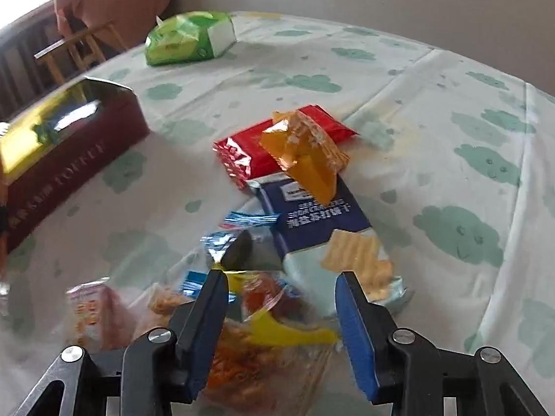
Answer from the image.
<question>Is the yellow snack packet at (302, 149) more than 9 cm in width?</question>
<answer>no</answer>
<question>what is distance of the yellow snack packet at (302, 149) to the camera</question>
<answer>18.5 cm</answer>
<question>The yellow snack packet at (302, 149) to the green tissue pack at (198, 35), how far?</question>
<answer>33.3 cm</answer>
